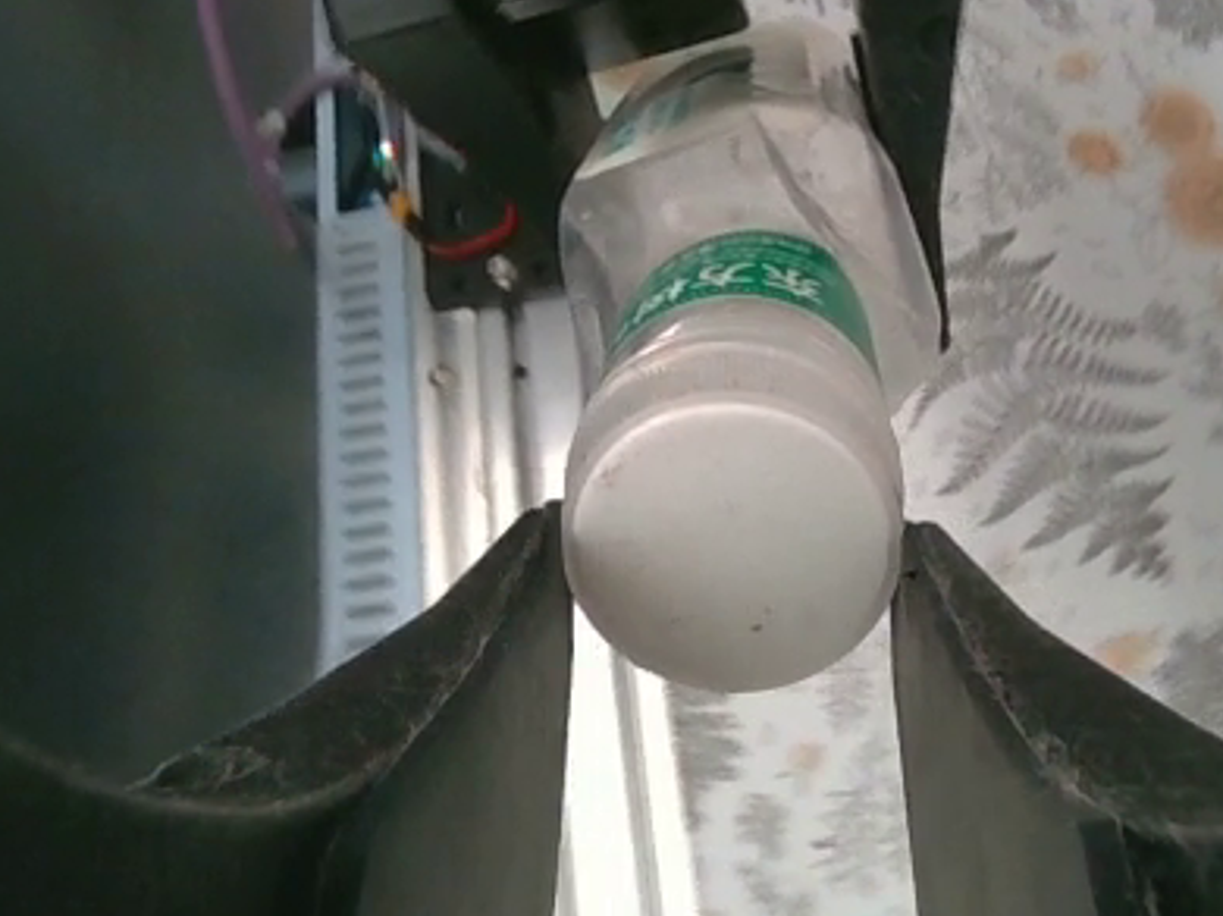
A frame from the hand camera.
- the white cap_width: 3.6cm
- the bottle vs the white cap closest: The white cap
